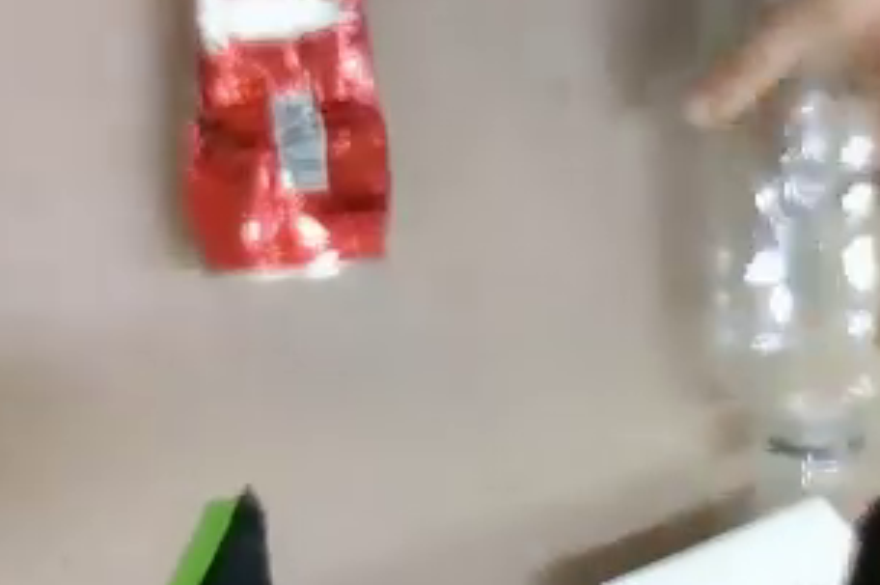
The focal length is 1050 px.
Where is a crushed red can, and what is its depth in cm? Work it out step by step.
Position in the image: (288, 134)
Edges: (198, 33), (366, 33)
Span in pixels = 366 - 198 = 168 px
Real span ≈ 4.5 cm
Distance = focal length * real span / span in pixels = 1050 * 4.5 / 168 = 28.1 cm
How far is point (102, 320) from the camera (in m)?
0.279
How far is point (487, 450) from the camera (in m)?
0.360
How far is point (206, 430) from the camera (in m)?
0.299
